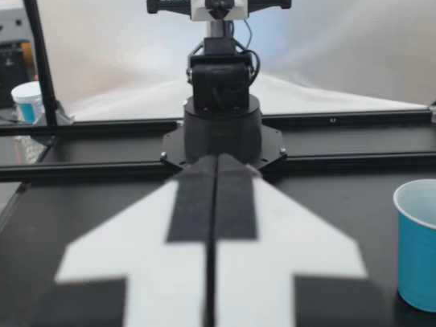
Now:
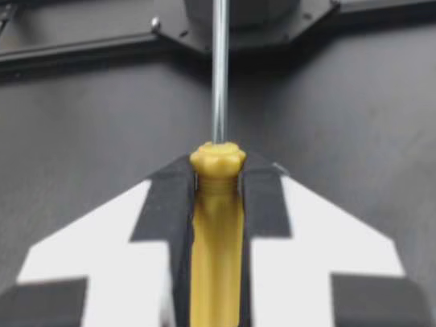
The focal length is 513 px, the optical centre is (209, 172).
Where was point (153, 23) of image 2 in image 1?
[161, 155]
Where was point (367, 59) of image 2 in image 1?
[302, 190]
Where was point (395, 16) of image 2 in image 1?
[323, 167]
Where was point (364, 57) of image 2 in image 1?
[300, 189]
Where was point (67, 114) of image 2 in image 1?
[96, 206]
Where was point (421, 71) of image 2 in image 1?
[336, 200]
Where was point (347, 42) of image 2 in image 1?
[291, 179]
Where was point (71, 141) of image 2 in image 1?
[99, 222]
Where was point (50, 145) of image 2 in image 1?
[84, 224]
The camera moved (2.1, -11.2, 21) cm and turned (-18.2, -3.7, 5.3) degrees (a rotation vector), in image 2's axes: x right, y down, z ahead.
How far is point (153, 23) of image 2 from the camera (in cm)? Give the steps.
Match in image 1: (161, 155)
Lens distortion: small
Corrected for the turn = (161, 155) rotated by (18.2, 3.7, -5.3) degrees = (183, -12)
Shift in y = -12 − 23 = -35 px
Pixels from centre = -12 − 172 = -184 px
Depth = (focal length × move down − pixels from centre × move ahead) ÷ shift = (513 × (-11.2) − (-184) × 21) ÷ (-35) = (-5745.6 − (-3864)) ÷ (-35) = -1881.6 ÷ (-35) = 53.8 cm
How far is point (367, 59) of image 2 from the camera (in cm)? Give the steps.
Match in image 1: (302, 190)
Lens distortion: small
Corrected for the turn = (302, 190) rotated by (18.2, 3.7, -5.3) degrees = (335, 11)
Shift in y = 11 − 59 = -48 px
Pixels from centre = 11 − 172 = -161 px
Depth = (focal length × move down − pixels from centre × move ahead) ÷ shift = (513 × (-11.2) − (-161) × 21) ÷ (-48) = (-5745.6 − (-3381)) ÷ (-48) = -2364.6 ÷ (-48) = 49.3 cm
